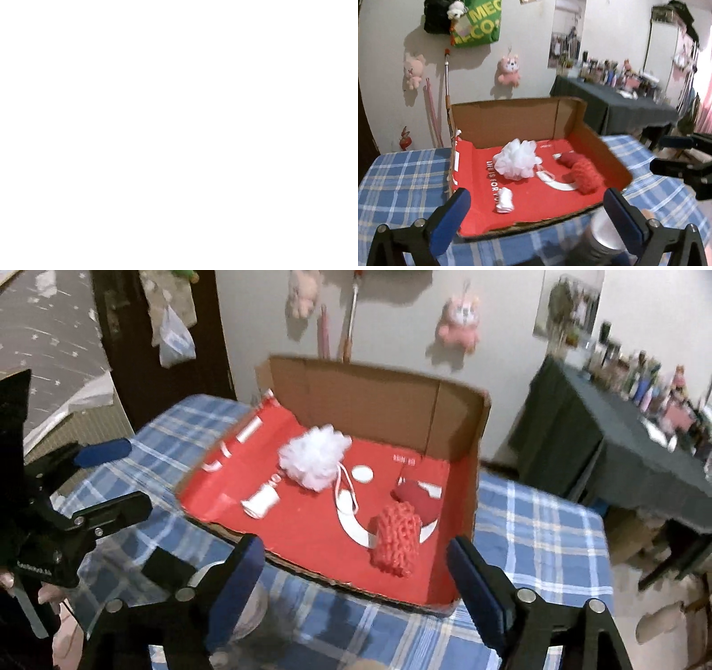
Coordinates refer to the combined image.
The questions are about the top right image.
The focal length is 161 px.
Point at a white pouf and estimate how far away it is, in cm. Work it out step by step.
Location: (515, 160)
Opposite edges: (494, 168), (535, 153)
Size in pixels = √((535 - 494)² + (168 - 153)²) = 44 px
Actual size ≈ 9.3 cm
Depth = focal length · actual size / size in pixels = 161 · 9.3 / 44 = 34.0 cm
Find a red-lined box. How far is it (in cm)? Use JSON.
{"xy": [509, 120], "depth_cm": 41.6}
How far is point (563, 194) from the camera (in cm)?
33.5
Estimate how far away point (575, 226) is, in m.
0.27
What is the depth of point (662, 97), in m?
1.12
